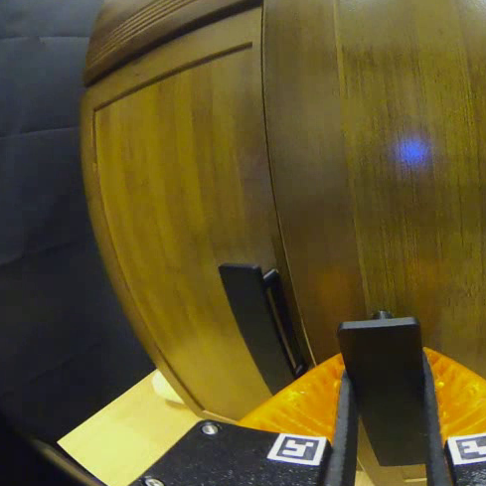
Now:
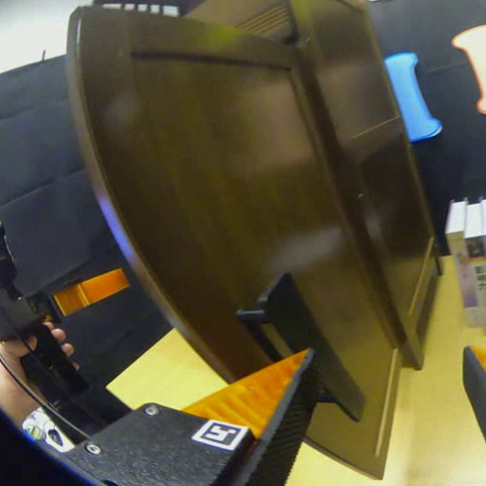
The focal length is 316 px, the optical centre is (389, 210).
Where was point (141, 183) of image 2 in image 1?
moved
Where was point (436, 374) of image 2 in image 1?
hidden
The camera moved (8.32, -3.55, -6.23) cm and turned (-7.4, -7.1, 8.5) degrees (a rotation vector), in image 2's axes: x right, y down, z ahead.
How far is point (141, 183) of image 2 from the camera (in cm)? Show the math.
In image 1: it moved, so can't triangulate
Estimated depth ≈ 11.3 cm
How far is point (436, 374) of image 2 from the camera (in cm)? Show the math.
In image 1: hidden, so can't triangulate
Estimated depth ≈ 44.2 cm
